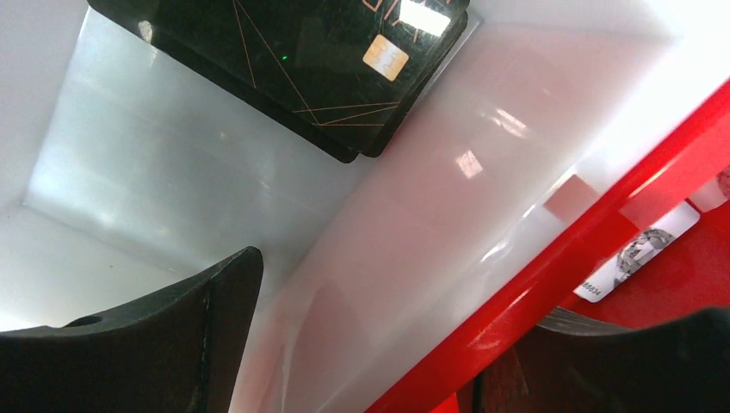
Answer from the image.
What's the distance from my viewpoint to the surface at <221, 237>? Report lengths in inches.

Estimated at 6.0 inches.

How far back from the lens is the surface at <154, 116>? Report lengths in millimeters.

127 millimeters.

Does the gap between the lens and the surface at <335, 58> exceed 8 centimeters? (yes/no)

Yes.

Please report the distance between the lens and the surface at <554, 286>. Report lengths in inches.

About 2.4 inches.

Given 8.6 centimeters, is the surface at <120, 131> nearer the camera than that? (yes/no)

No.

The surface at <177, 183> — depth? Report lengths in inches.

Approximately 5.5 inches.

